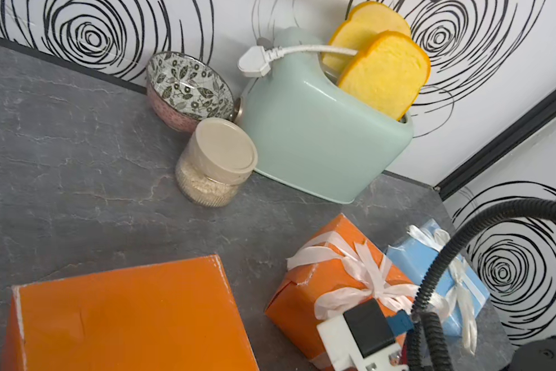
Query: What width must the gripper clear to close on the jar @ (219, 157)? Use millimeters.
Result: 74 millimeters
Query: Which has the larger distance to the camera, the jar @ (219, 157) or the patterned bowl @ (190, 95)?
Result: the patterned bowl
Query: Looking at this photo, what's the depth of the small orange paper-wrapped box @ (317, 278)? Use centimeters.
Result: 39.2 centimeters
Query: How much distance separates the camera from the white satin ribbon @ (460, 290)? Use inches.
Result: 20.0 inches
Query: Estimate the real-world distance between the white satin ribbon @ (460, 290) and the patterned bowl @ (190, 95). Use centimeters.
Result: 45.0 centimeters
